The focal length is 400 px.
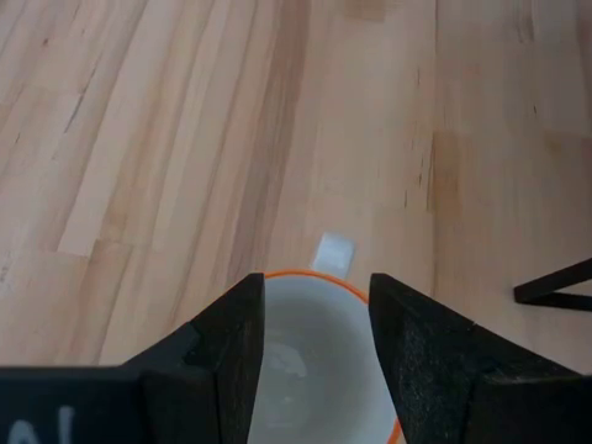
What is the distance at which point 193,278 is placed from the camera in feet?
0.87

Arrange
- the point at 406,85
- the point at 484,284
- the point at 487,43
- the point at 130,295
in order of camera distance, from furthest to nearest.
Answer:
the point at 487,43 → the point at 406,85 → the point at 484,284 → the point at 130,295

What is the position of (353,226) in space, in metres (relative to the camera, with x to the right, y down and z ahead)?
(0.041, 0.003, 0.290)

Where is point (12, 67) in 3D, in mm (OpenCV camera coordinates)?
(-226, -123, 312)

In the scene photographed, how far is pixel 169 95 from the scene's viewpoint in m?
0.32

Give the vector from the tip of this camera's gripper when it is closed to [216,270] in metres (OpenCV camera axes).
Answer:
(-0.062, 0.013, 0.160)

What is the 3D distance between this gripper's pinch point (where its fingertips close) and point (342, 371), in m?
0.07

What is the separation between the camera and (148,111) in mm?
309

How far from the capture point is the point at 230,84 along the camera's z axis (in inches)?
12.78

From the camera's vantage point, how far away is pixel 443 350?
0.07 metres

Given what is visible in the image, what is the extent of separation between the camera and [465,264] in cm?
28.7

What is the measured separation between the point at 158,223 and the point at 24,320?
102 millimetres

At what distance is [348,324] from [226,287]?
124mm

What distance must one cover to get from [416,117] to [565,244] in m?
0.15

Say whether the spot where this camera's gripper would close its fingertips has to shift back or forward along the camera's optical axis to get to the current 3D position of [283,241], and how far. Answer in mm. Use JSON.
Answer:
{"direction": "forward", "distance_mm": 171}

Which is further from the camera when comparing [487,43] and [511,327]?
[487,43]

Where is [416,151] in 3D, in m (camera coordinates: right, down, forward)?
(0.095, -0.056, 0.317)

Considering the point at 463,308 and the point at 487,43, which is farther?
the point at 487,43

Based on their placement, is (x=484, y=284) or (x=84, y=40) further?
(x=84, y=40)

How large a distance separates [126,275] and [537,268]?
0.948 feet

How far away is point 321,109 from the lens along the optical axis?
324 millimetres

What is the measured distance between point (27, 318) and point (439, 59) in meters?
0.38

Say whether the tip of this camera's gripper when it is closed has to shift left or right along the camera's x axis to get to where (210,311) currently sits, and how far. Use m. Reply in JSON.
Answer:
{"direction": "left", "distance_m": 0.025}

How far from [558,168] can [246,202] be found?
25.1 cm

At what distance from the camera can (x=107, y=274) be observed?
26.1 centimetres

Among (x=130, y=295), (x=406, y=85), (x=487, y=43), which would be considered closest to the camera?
(x=130, y=295)

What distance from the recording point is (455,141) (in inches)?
12.74
